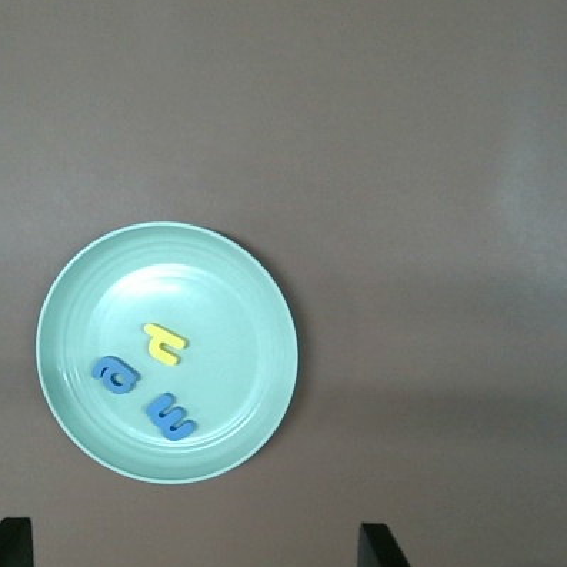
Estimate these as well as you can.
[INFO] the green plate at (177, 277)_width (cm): 19.7
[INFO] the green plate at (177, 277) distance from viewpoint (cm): 42.5
